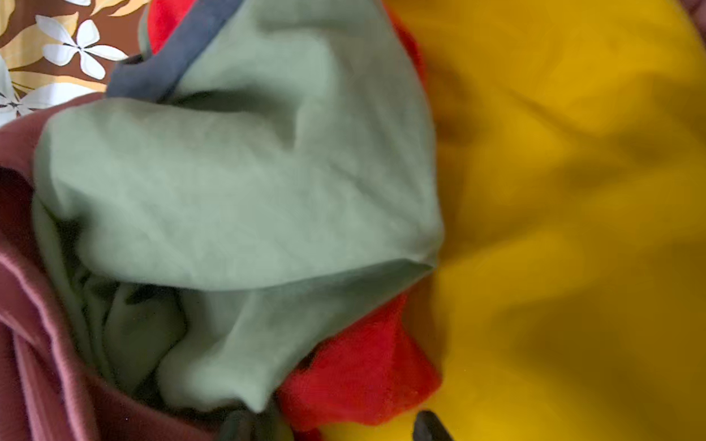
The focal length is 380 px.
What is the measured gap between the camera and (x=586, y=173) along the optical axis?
0.103 m

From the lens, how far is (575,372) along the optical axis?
0.102 m

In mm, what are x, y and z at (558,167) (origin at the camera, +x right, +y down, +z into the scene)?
(55, -13, 106)

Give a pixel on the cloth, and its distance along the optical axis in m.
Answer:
[242, 184], 0.096 m

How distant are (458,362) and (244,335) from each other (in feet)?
0.221

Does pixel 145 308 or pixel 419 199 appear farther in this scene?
pixel 145 308

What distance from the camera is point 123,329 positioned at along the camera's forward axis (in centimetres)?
14.5

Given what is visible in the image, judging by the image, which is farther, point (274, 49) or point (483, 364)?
point (483, 364)

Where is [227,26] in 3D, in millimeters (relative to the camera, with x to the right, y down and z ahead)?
(-36, -51, 104)

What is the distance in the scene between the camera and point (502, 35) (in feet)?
0.394

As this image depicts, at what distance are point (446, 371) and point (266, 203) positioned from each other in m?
0.077

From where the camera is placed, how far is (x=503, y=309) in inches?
4.41

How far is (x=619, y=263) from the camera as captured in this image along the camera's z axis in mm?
97

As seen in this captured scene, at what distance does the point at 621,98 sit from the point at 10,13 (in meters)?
0.571

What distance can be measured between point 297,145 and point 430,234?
4.0 centimetres

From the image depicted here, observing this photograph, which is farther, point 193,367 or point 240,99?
point 193,367

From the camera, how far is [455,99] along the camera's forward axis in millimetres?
122

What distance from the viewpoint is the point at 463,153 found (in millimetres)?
119
